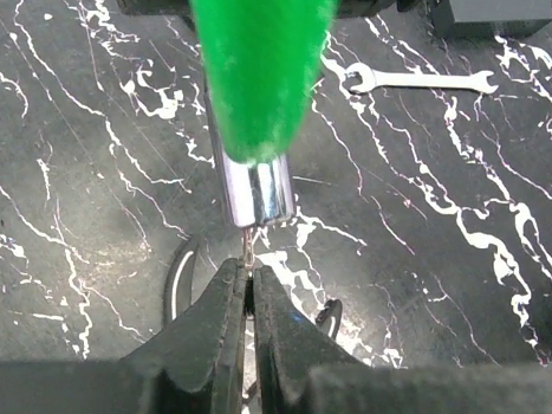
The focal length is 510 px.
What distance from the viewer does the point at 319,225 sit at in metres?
0.368

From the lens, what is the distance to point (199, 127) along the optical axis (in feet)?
1.176

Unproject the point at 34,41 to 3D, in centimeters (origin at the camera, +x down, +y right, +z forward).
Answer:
(-11.2, -16.4, 34.1)

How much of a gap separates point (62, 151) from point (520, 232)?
0.350 metres

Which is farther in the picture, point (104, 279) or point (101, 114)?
point (101, 114)

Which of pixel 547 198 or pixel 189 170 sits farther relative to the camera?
pixel 547 198

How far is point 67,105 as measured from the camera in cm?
33.7

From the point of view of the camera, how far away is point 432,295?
14.98 inches

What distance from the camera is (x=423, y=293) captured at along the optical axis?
1.242 ft

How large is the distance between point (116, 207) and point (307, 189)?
0.440 ft

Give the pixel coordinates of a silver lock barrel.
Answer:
(258, 189)

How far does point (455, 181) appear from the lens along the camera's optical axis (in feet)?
1.337

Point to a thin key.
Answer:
[247,246]

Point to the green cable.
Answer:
(261,32)

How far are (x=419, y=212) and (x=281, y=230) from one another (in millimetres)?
110

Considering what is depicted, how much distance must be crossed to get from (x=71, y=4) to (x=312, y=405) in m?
0.383

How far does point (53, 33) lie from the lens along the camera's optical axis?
13.60 inches

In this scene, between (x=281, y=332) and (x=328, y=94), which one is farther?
(x=328, y=94)

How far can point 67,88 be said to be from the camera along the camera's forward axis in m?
0.340

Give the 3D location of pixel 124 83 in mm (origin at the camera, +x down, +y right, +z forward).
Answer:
(-86, -105, 352)
